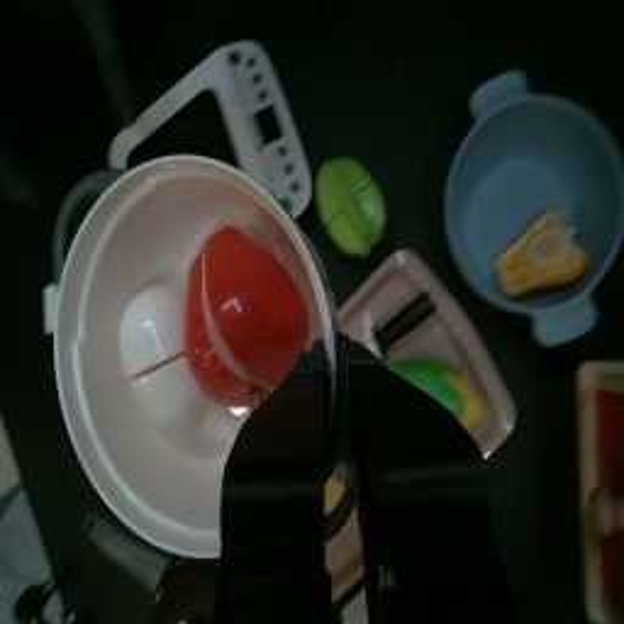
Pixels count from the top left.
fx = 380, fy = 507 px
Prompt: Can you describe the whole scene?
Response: Toy kitchen items and play food are spread over a dark surface in dim light. A large pale container holding a red item and a white one is in front, with a green toy, a pink tray and a blue-grey bowl beyond it. Part of another tray shows at the right edge.

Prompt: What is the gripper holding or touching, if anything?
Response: The rim of the large pale container.

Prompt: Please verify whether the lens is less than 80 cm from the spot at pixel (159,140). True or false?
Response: true

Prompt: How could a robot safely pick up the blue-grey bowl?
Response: Grip it by a side handle or its rim.

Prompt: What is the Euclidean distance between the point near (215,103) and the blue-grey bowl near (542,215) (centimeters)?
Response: 30.6 cm

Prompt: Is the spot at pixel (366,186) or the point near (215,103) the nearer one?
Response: the spot at pixel (366,186)

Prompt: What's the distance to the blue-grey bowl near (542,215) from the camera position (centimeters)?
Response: 30.9 cm

